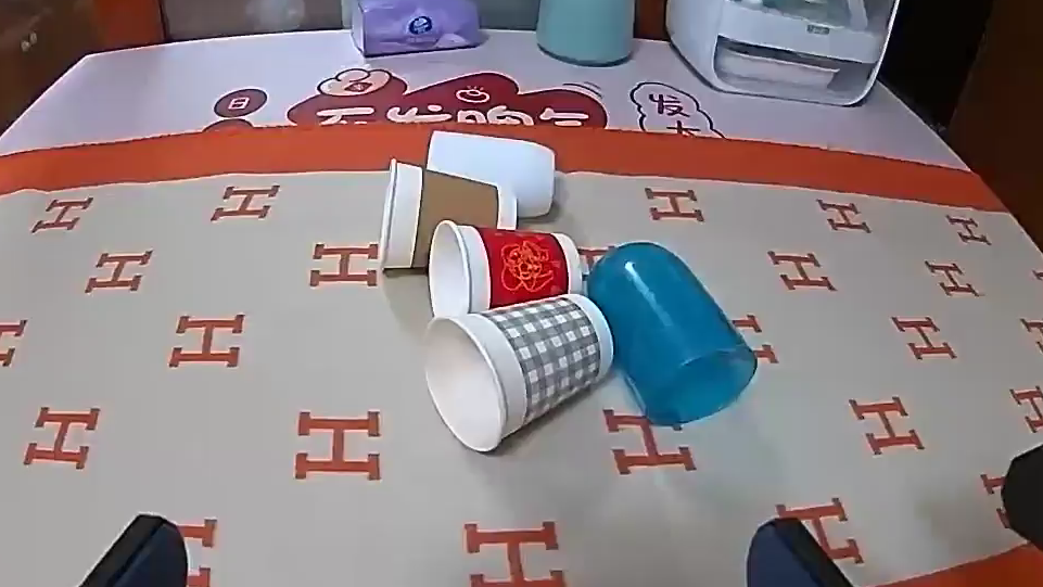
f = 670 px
1. If the grey checked paper cup seen at (507, 366) is tapped gently on its left side as the camera sees it, so it shifts a bit, are the blue translucent plastic cup seen at (682, 356) and the grey checked paper cup seen at (507, 366) further apart or closer together afterwards?
1: further apart
2: closer together
2
2. Wiping the photo from its right edge toward its left edge, which gets reached sooner, the grey checked paper cup seen at (507, 366) or the blue translucent plastic cup seen at (682, 356)?
1: the grey checked paper cup
2: the blue translucent plastic cup
2
